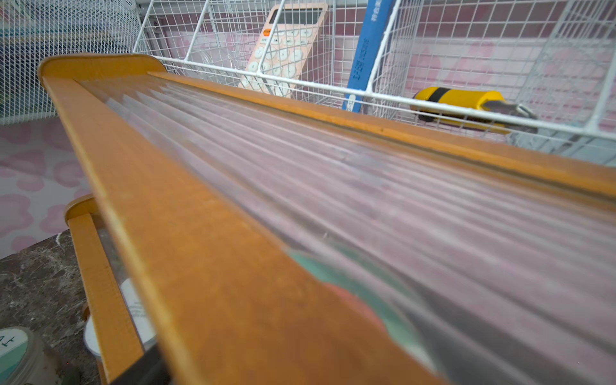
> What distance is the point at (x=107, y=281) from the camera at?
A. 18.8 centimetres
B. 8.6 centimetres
A. 18.8 centimetres
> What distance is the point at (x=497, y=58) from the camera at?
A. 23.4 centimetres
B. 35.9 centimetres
A. 23.4 centimetres
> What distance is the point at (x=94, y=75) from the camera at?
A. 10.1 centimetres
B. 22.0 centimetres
B. 22.0 centimetres
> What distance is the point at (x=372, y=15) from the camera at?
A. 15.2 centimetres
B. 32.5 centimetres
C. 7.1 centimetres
A. 15.2 centimetres
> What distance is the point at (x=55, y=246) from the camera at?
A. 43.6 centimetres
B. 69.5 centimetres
A. 43.6 centimetres
